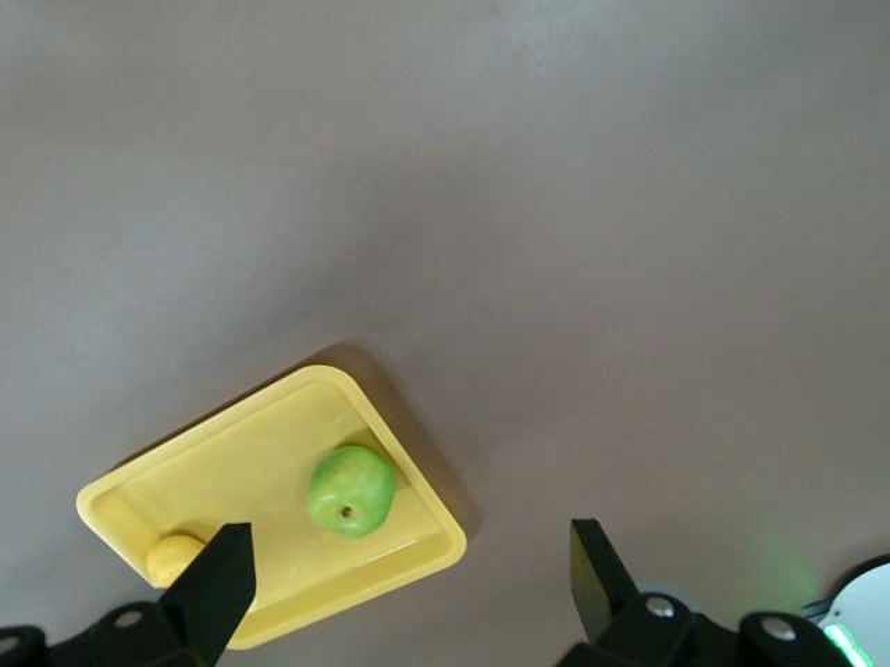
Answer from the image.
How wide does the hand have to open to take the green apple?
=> 79 millimetres
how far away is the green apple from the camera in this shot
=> 482 millimetres
